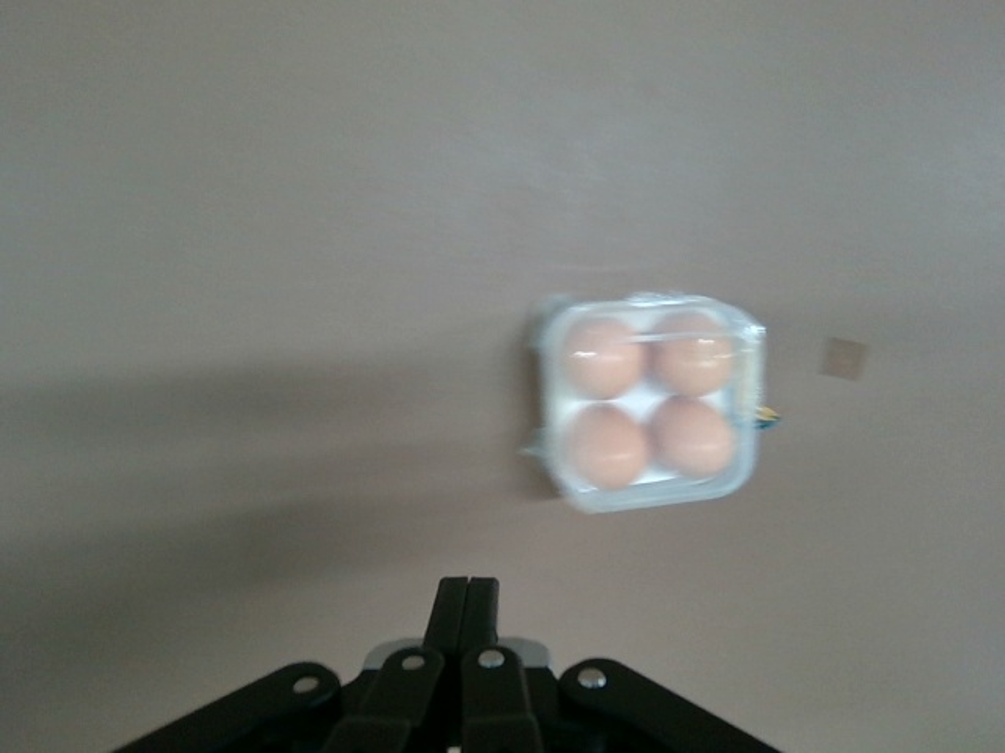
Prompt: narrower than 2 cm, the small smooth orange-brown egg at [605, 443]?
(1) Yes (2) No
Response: (2)

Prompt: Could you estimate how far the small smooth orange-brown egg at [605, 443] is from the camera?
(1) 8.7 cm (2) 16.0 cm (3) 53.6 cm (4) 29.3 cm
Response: (4)

